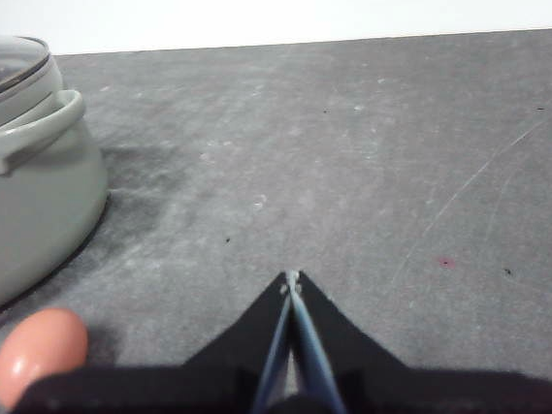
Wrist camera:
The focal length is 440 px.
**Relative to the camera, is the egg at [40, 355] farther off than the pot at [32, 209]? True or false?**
False.

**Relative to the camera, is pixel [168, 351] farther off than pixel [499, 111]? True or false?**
False.

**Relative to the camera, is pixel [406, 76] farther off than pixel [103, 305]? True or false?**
True.

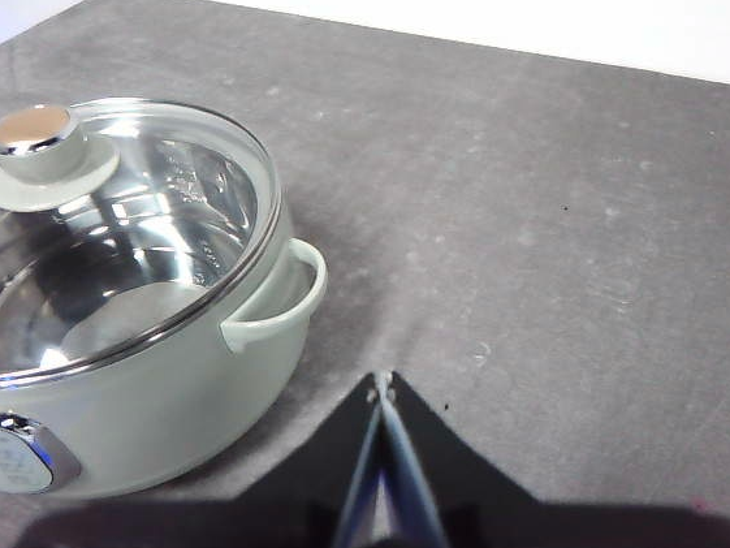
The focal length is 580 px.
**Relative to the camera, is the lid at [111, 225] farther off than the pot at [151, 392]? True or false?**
True.

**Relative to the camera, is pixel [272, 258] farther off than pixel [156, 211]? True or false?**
False.

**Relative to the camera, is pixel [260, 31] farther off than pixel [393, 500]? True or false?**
True.

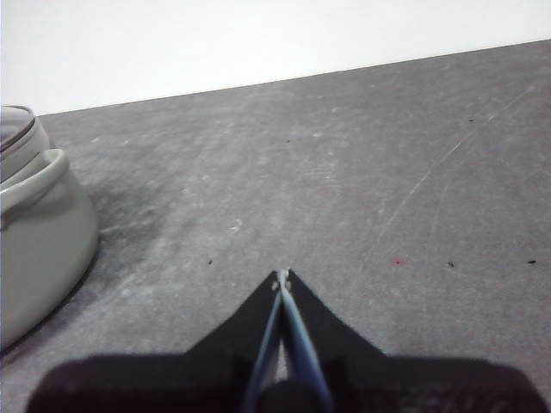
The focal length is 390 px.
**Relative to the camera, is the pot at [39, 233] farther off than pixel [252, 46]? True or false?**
False.

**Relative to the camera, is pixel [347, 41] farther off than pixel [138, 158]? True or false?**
True.

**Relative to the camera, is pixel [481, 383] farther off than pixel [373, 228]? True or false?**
False.

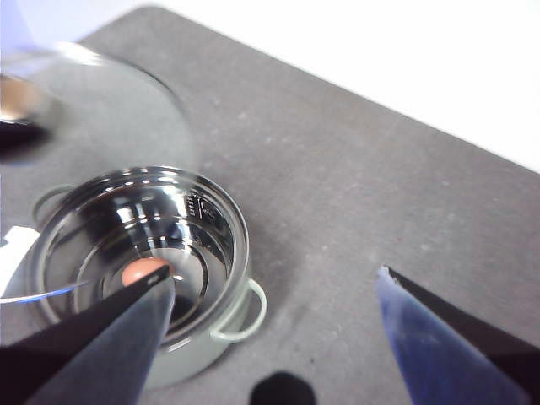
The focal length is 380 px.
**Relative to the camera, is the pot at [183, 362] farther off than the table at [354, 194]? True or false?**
False.

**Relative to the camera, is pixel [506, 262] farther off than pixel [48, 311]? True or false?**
True.

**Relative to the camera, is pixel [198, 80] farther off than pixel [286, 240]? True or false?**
True.

